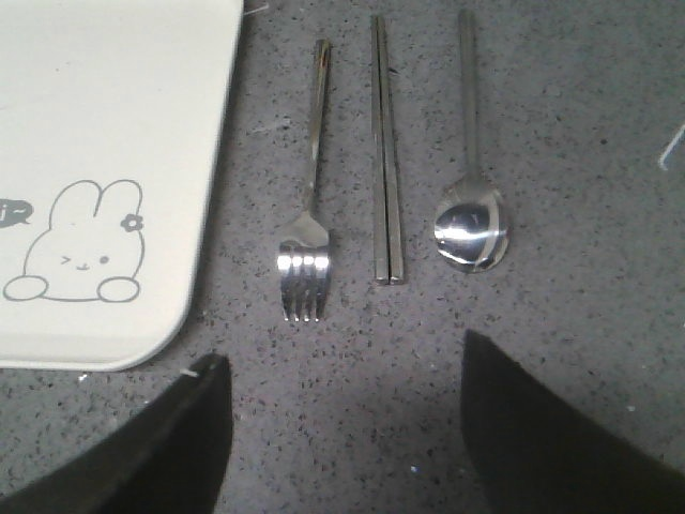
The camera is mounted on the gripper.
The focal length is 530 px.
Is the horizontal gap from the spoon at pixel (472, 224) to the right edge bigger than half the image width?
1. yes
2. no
2
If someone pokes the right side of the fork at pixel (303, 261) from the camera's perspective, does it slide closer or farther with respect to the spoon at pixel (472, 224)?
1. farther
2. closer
1
